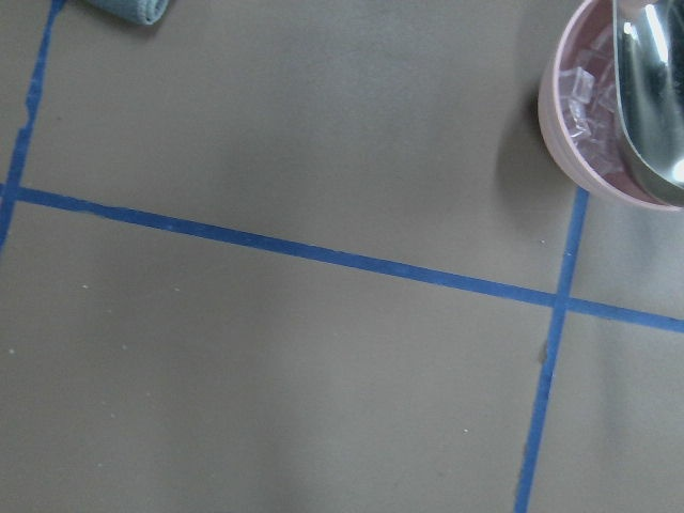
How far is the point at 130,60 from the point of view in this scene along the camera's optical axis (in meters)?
0.352

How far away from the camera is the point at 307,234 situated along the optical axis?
356mm

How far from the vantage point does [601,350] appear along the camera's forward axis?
366 millimetres

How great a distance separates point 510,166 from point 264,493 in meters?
0.295

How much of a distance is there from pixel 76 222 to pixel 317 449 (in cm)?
23.4

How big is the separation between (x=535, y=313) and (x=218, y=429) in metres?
0.244

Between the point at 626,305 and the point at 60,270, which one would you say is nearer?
the point at 60,270

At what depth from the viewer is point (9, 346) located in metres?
0.342

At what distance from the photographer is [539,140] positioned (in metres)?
0.368

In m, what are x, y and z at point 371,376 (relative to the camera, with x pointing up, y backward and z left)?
(-0.088, -0.356, -0.020)

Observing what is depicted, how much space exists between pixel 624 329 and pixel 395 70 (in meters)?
0.257

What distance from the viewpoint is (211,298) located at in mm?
351

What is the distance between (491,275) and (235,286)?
18.6 cm

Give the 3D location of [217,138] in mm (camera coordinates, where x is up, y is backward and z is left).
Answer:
(83, -354, 90)

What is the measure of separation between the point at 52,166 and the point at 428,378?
0.306 metres

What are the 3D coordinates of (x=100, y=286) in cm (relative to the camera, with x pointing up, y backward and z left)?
(-2.3, -34.7, 17.0)

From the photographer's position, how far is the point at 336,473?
0.352 m

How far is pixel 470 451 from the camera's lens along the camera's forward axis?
0.358 metres

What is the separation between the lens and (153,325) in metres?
0.348
